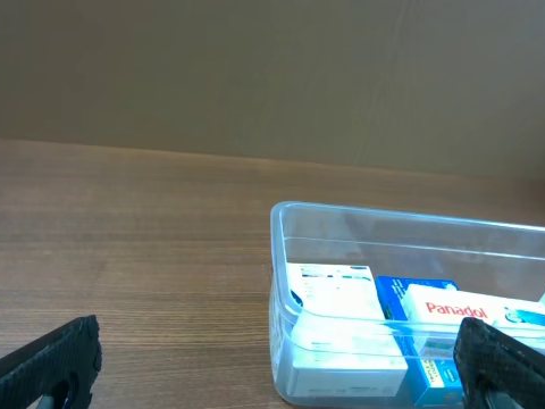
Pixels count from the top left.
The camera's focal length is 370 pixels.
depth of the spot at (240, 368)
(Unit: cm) Approx. 27.9 centimetres.
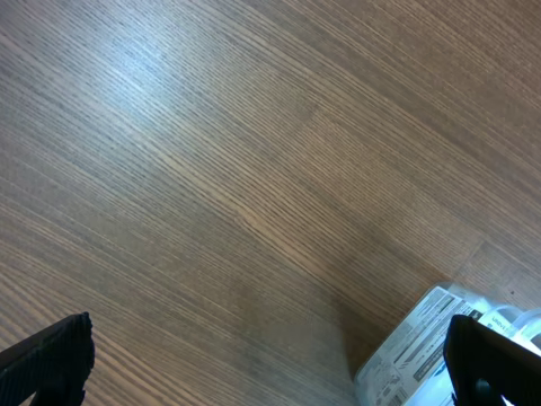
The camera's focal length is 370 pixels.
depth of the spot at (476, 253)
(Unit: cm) Approx. 27.7 centimetres.
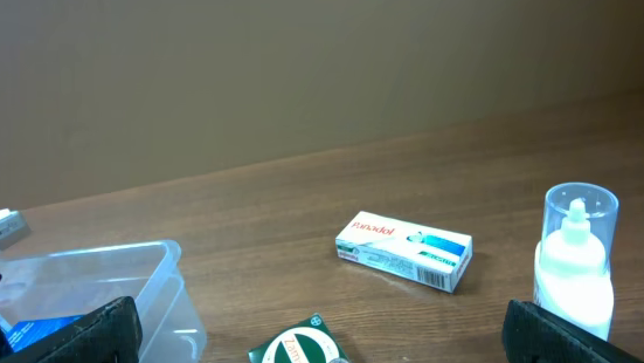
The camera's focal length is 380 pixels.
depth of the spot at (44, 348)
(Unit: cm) Approx. 6.7 centimetres.
